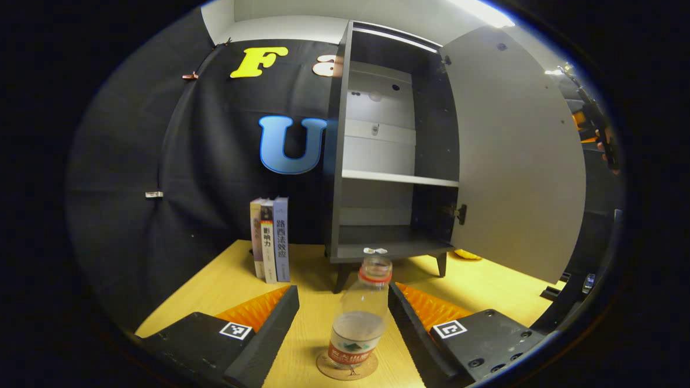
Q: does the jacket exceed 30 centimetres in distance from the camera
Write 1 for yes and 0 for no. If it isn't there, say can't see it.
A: can't see it
Q: Report the depth value at point (x=391, y=238).
A: 53.7 centimetres
Q: does point (x=285, y=151) sit closer to the lens than the bottle does
Write 1 for yes and 0 for no. If it isn't there, say can't see it.
A: 0
Q: Check which of point (x=203, y=256) and point (x=328, y=331) is farther from the camera.
A: point (x=203, y=256)
